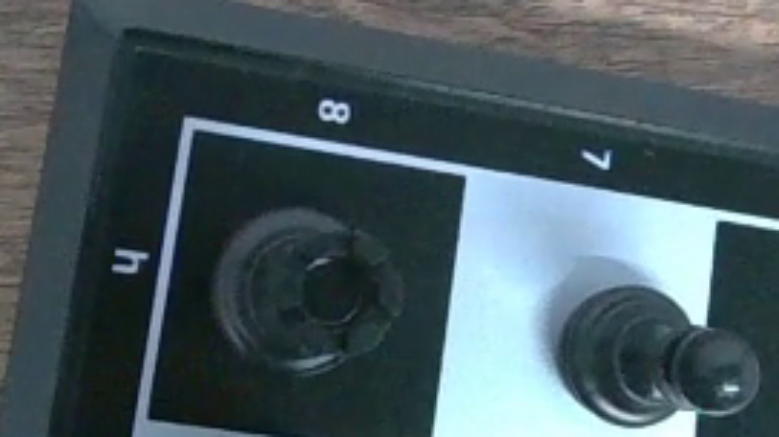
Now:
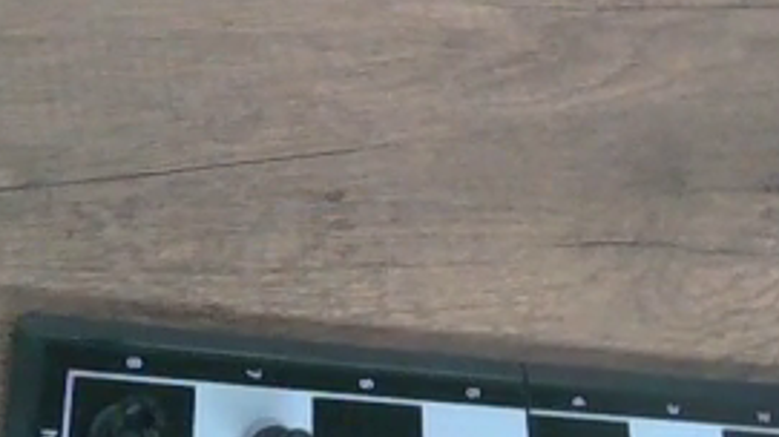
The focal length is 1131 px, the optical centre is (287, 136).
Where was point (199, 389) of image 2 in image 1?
[473, 184]
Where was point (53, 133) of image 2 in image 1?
out of view
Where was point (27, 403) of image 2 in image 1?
[93, 174]
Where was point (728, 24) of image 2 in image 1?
out of view
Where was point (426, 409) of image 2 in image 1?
out of view
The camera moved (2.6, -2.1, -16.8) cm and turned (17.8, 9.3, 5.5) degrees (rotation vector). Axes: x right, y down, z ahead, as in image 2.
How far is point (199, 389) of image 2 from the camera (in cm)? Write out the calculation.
Same point in image 1: (473, 184)
Lens distortion: small
Corrected for the turn = (473, 184) rotated by (-17.8, -9.3, -5.5) degrees = (314, 539)
Parallax in y = 539 - 389 = 150 px
Pixels from centre = 539 - 136 = 403 px
Depth = (focal length · move down - pixels from centre · move ahead) / parallax = (1131 · (-2.1) - 403 · (-16.8)) / 150 = (-2375.1 - (-6770.4)) / 150 = 4395.3 / 150 = 29.3 cm
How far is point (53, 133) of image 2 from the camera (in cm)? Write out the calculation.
Same point in image 1: out of view, so can't triangulate
Depth ≈ 32.6 cm
